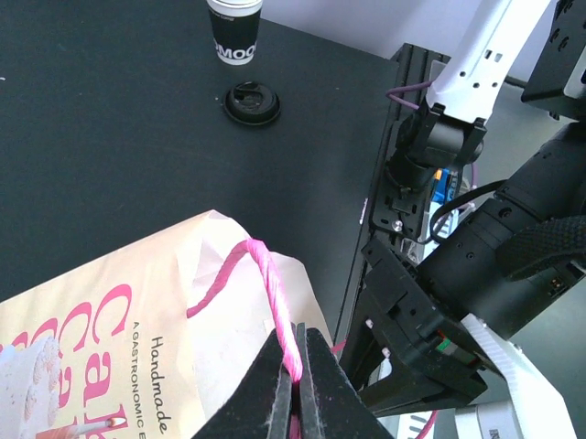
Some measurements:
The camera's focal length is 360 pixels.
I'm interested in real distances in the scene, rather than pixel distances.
How far from point <522, 326> is point <50, 140>? -> 56.5 cm.
Is it the case that point <330, 391> is closer to the camera than point <496, 104>? -> Yes.
Not the pixel distance, the real one: how far is point <496, 104> from point <239, 190>? -> 49.7 cm.
